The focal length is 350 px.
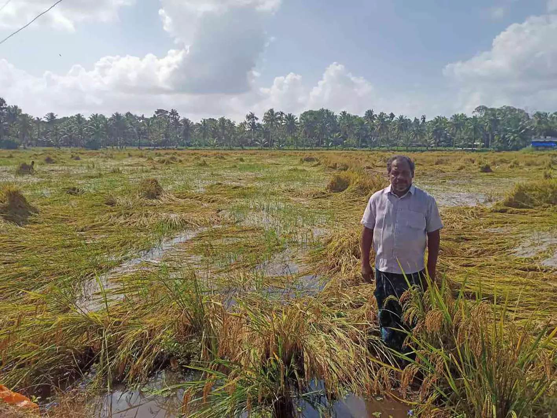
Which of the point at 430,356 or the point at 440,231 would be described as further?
the point at 440,231

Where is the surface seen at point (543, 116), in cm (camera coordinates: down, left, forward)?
(-2046, -5861, 7644)

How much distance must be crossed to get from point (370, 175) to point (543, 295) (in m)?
10.1

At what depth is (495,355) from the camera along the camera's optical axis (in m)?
1.74

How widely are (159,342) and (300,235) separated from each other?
394 centimetres

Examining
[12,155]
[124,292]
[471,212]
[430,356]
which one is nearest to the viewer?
[430,356]

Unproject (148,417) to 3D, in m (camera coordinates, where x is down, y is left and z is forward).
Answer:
(1.31, 0.82, 2.17)

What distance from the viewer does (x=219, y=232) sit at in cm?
647

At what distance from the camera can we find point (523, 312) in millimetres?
3145

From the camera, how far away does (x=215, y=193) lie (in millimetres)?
10977

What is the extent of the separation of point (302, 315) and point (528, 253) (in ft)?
13.7

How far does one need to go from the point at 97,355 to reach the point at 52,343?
0.34 metres

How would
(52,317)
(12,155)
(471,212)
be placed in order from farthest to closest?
(12,155), (471,212), (52,317)

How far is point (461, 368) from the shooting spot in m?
2.09

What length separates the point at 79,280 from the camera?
13.6 feet

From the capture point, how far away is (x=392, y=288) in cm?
246

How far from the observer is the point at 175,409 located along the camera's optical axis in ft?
7.30

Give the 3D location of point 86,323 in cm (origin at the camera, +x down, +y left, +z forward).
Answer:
(89, 150, 269)

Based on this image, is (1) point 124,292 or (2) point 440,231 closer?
(1) point 124,292

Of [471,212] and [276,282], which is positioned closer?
[276,282]

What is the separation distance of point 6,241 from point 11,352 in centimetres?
408

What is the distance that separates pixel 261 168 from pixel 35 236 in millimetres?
16232

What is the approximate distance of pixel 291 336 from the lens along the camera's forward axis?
2311mm
